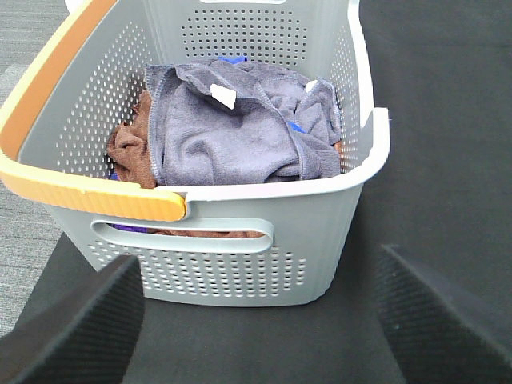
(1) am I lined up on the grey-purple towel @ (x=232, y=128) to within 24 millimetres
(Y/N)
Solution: N
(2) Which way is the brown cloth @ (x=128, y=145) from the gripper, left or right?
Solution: Left
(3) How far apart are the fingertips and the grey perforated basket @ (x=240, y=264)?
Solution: 180 millimetres
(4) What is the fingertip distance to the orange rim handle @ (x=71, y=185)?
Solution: 151 millimetres
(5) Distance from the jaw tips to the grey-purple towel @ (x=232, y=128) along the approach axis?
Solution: 326 millimetres
